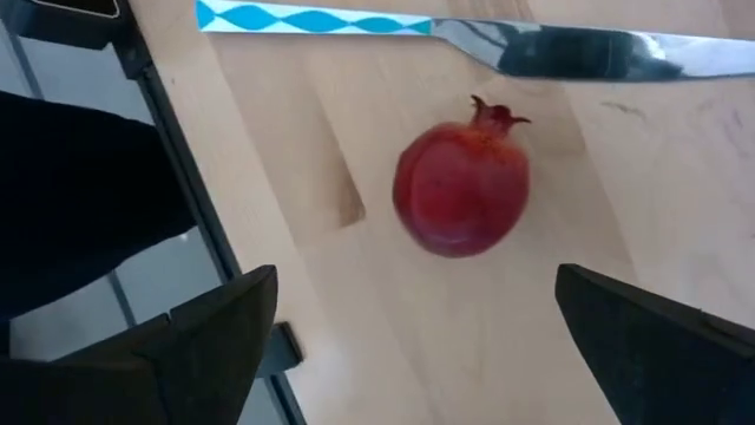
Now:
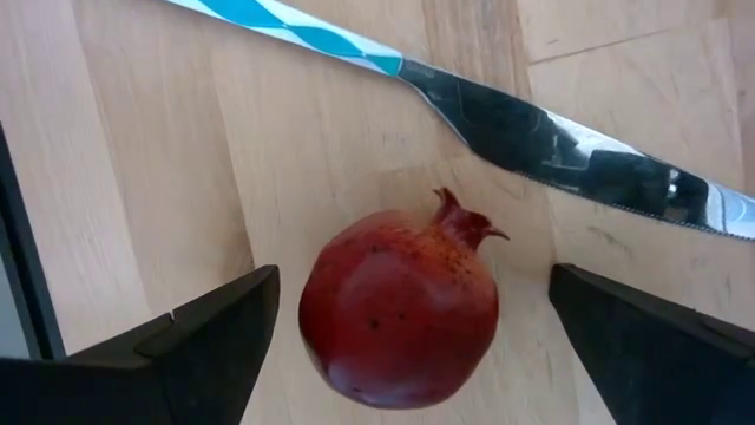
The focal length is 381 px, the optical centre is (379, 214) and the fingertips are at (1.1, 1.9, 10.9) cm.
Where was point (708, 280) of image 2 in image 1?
[717, 119]
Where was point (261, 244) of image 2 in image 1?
[361, 179]
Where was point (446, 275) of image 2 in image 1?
[487, 147]
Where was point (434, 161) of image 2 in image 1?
[471, 86]
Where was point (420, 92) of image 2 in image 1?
[448, 39]
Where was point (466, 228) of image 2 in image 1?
[495, 119]
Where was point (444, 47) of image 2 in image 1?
[460, 3]
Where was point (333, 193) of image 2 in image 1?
[404, 128]
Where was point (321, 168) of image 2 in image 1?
[392, 114]
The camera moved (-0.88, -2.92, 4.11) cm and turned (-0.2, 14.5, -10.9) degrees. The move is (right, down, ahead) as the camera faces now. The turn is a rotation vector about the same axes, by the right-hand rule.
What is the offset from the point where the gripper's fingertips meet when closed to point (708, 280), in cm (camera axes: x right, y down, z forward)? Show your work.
Match in image 1: (717, 119)
Lens distortion: small
With the camera's turn undone = (717, 119) rotated by (0.2, -14.5, 10.9) degrees = (584, 180)
Disparity in x = 584 - 708 = -124 px
Pixels from centre = 584 - 379 = 205 px
Depth = (focal length * move right - pixels from centre * move ahead) / disparity = (381 * (-0.88) - 205 * 4.11) / (-124) = (-335.28 - 842.55) / (-124) = -1177.83 / (-124) = 9.5 cm
Right of the camera = (x - centre x) * depth / focal length = (708 - 379) * 9.5 / 381 = 8.2 cm
Down from the camera = (y - centre y) * depth / focal length = (280 - 214) * 9.5 / 381 = 1.6 cm
From the fingertips = (right, down, depth) - fingertips = (8.2, 1.6, 9.5) - (1.1, 1.9, 10.9) = (7.1, -0.3, -1.4) cm
Would the fingertips close on that exact spot? no
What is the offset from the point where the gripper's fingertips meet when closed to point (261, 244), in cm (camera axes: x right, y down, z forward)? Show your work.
Match in image 1: (361, 179)
Lens distortion: small
With the camera's turn undone = (361, 179) rotated by (0.2, -14.5, 10.9) degrees = (269, 164)
Disparity in y = 164 - 244 = -80 px
Pixels from centre = 164 - 214 = -50 px
Depth = (focal length * move down - pixels from centre * move ahead) / disparity = (381 * (-2.92) - (-50) * 4.11) / (-80) = (-1112.52 - (-205.5)) / (-80) = -907.02 / (-80) = 11.3 cm
Right of the camera = (x - centre x) * depth / focal length = (261 - 379) * 11.3 / 381 = -3.5 cm
Down from the camera = (y - centre y) * depth / focal length = (244 - 214) * 11.3 / 381 = 0.9 cm
From the fingertips = (right, down, depth) - fingertips = (-3.5, 0.9, 11.3) - (1.1, 1.9, 10.9) = (-4.6, -1.0, 0.4) cm
Would the fingertips close on that exact spot? maybe
